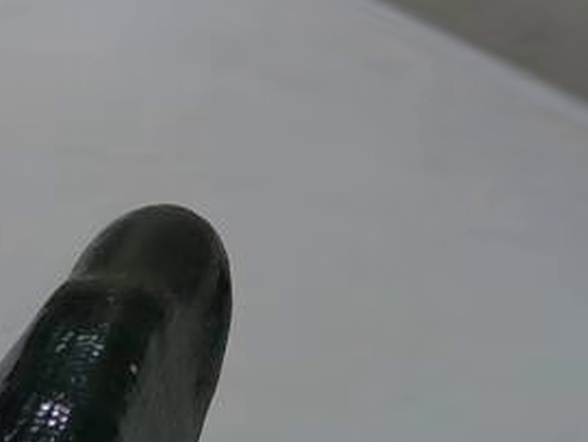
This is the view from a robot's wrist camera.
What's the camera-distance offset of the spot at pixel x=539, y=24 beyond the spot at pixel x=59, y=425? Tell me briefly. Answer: Roughly 0.757m.
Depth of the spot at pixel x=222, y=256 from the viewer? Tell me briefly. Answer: 0.101m.
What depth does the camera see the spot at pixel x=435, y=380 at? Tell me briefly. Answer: About 0.278m.
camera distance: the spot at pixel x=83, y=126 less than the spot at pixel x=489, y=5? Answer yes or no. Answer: yes
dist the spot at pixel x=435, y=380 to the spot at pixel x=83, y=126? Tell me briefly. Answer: It's about 0.187m.
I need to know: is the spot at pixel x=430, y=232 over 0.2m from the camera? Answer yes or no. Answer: yes
